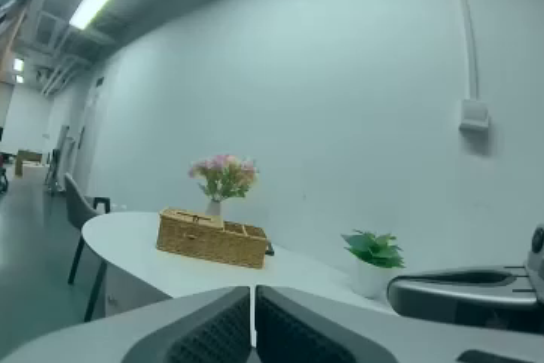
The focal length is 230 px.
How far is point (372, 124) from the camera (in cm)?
77.5
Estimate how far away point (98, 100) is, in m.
2.75
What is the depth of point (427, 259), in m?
0.61
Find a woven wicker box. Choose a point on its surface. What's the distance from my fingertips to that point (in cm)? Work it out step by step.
Where the fingertips would meet: pixel (268, 281), depth ≈ 11.0 cm
Woven wicker box: pixel (190, 234), depth ≈ 60.3 cm
Ahead = object depth − fingertip depth = 60.3 − 11.0 = 49.3 cm
Right of the fingertips ≈ -18.0 cm
Down from the fingertips ≈ 10.3 cm
Distance = √(ahead² + right² + down²) = √(49.3² + (-18.0)² + 10.3²) = 53.5 cm
